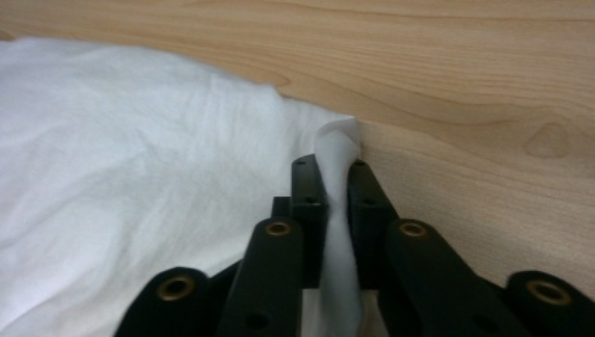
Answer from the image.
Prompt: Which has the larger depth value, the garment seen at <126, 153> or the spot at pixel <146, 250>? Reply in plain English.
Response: The garment seen at <126, 153> is more distant.

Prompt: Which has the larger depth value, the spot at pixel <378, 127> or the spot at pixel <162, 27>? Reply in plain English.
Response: The spot at pixel <162, 27> is more distant.

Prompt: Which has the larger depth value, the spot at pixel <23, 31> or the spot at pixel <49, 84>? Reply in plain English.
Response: The spot at pixel <23, 31> is more distant.

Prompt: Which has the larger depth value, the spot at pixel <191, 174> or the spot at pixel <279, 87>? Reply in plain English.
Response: The spot at pixel <279, 87> is more distant.

